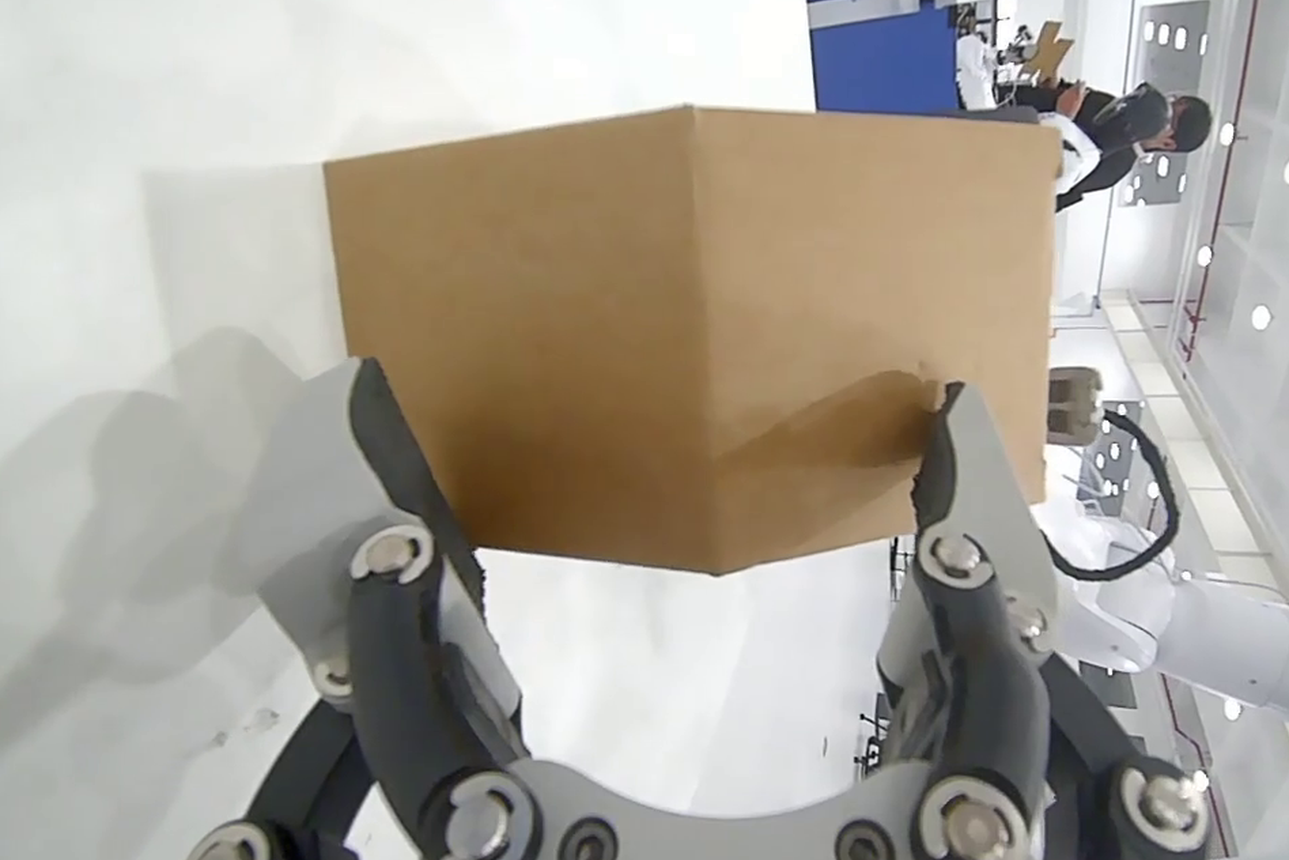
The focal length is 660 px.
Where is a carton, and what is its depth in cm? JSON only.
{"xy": [694, 328], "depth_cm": 10.4}
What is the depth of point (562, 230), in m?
0.107
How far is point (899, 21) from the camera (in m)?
1.004
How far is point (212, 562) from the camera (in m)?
0.109
